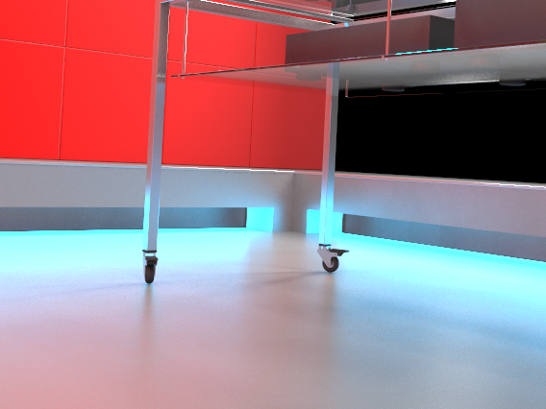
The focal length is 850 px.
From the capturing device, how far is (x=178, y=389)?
44.3 inches

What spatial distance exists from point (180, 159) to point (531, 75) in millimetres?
2831

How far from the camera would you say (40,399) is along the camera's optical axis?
1065mm

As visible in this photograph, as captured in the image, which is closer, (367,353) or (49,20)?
(367,353)

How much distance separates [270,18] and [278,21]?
0.08 ft

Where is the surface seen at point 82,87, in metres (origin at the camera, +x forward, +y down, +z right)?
(3.87, -0.52, -0.85)

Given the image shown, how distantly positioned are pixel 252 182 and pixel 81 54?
3.41ft

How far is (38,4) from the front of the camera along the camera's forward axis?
373 centimetres

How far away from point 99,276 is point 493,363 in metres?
1.08

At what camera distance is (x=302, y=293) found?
1948 millimetres

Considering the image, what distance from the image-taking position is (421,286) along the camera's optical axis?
6.95 ft

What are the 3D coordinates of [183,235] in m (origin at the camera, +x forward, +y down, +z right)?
(3.22, 0.11, -0.33)

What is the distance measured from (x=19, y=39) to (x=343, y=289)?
7.44 feet

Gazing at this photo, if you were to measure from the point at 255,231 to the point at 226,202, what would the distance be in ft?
0.64

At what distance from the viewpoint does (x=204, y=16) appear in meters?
4.20

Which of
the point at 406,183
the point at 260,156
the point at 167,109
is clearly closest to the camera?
the point at 406,183

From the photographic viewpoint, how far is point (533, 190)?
2.59 meters

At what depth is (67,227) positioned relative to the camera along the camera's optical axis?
3.25 meters

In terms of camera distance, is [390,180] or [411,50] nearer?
[411,50]

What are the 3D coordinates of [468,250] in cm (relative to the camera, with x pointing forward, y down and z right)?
(307, 17, 71)

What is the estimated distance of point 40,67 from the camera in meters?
3.76

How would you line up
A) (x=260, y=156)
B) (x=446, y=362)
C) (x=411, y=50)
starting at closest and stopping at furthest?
1. (x=446, y=362)
2. (x=411, y=50)
3. (x=260, y=156)

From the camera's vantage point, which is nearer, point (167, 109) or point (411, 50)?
point (411, 50)
